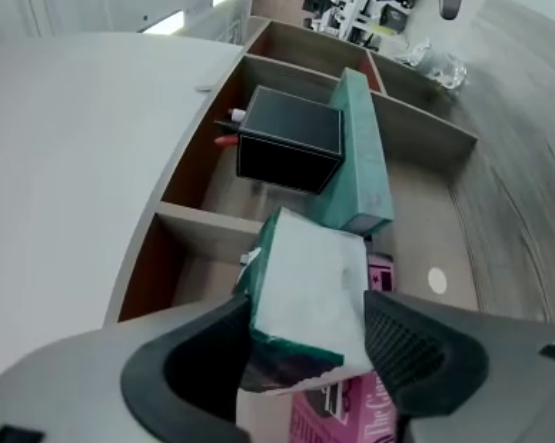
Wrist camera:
What's the distance to the spot at pixel (x=348, y=103) from the camera position? Give it in cm. Number only.
Answer:
23.0
What's the distance to the spot at pixel (x=209, y=83) from the camera position? Give it in cm. Number only.
Answer:
42.9
What's the distance to the spot at pixel (x=126, y=279) from the camera position? Give it in cm. Number only.
Answer:
15.2
What's the distance to the spot at pixel (x=409, y=129) from the camera position? Give it in cm. Number only.
Answer:
37.6
